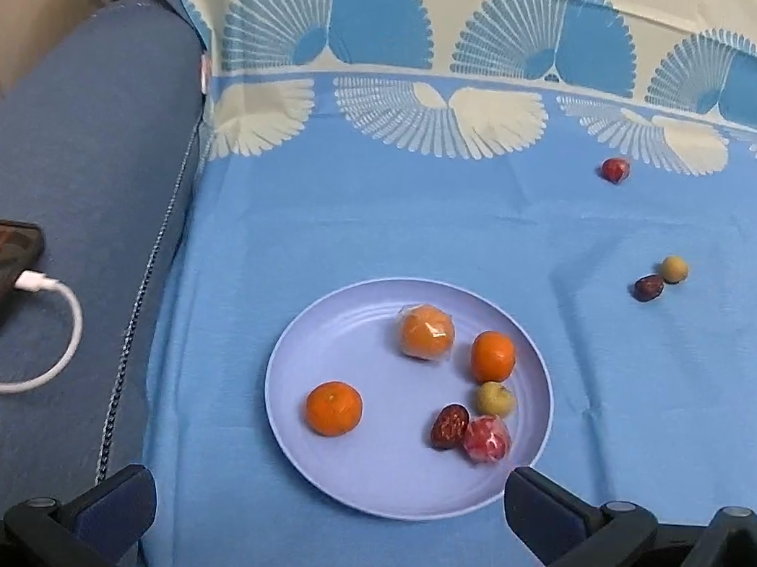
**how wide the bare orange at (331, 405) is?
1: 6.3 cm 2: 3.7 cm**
2

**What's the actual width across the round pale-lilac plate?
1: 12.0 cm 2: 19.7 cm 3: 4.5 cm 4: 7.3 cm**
2

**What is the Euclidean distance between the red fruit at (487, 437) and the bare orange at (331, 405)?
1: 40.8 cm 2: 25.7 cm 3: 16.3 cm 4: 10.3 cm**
4

